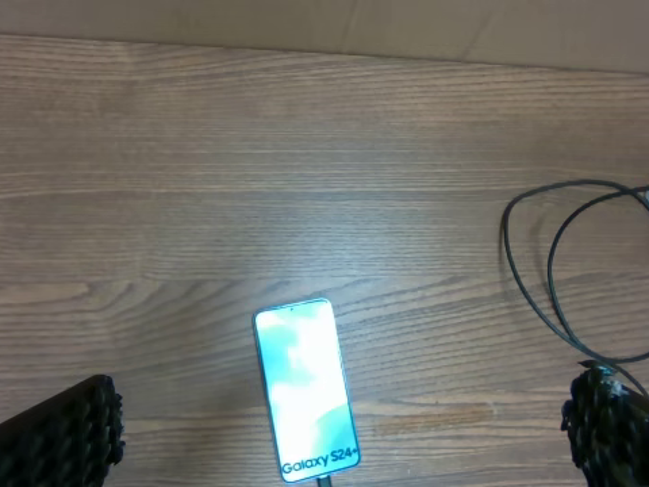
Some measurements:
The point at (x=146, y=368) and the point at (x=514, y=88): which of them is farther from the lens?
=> the point at (x=514, y=88)
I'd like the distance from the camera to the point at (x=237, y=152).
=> 459 millimetres
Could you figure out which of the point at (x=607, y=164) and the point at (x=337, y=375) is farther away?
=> the point at (x=607, y=164)
